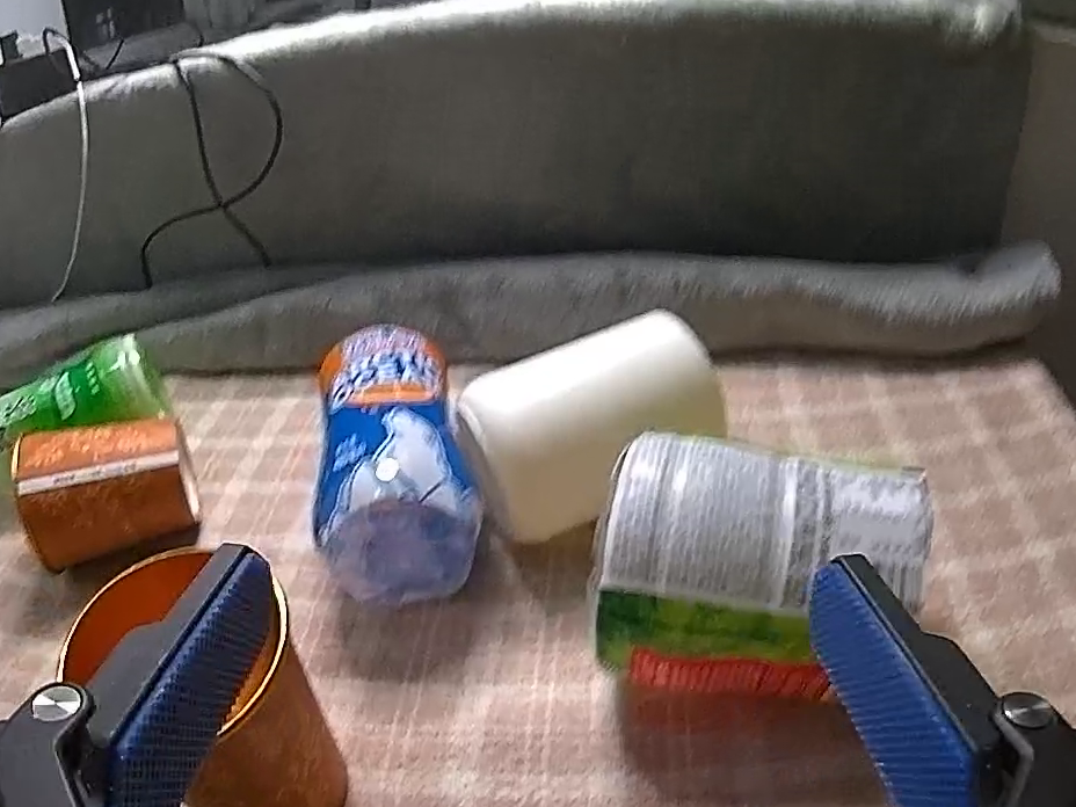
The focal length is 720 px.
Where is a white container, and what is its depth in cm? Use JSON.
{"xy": [590, 430], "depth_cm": 26.3}
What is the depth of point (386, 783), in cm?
20.1
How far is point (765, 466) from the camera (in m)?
0.200
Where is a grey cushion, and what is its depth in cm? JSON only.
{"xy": [474, 152], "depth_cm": 39.5}
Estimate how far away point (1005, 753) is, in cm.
5.9
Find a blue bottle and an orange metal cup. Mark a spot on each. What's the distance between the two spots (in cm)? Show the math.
Blue bottle: at (393, 488), depth: about 23.9 cm
Orange metal cup: at (254, 743), depth: about 15.2 cm
Gap across the image: about 5.8 cm
Depth gap = 23.9 - 15.2 = 8.7 cm
Total distance = sqrt(gap across the image^2 + depth gap^2) = sqrt(5.8^2 + 8.7^2) = 10.5 cm
